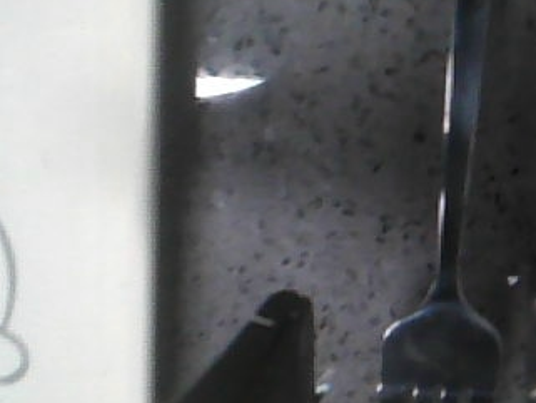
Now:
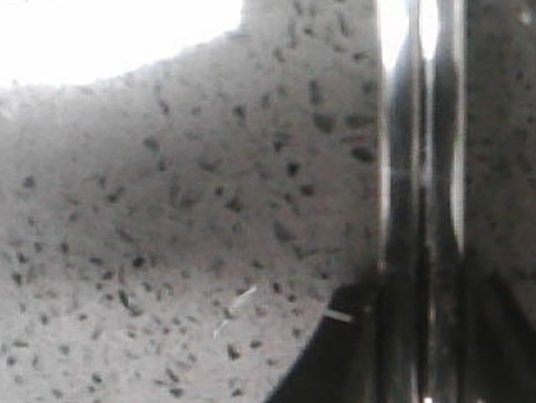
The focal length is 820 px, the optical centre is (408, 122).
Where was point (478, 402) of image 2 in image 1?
on the gripper
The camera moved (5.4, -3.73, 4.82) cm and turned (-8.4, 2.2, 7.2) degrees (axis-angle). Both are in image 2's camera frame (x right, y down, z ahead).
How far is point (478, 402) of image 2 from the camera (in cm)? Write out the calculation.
Match in image 1: it moves with the camera, so can't triangulate
Depth ≈ 9.6 cm
